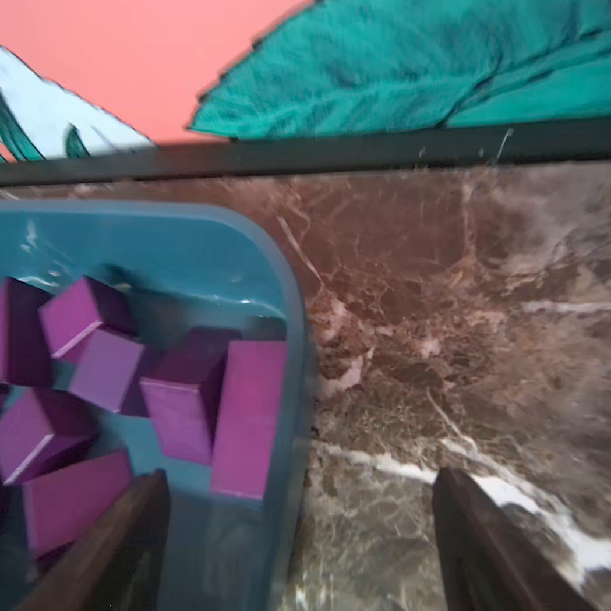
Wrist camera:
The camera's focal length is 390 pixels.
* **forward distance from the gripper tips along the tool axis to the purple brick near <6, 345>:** 10.2 cm.
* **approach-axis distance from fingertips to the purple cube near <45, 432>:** 6.4 cm.
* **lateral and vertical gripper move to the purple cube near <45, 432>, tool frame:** Left: 11.3 cm and down: 5.2 cm.
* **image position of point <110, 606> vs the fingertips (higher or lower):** Lower.
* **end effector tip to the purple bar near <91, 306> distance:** 14.5 cm.
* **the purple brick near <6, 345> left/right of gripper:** Left.
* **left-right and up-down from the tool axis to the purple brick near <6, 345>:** Left: 15.1 cm and down: 3.5 cm.
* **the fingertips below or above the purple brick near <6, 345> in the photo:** Below.
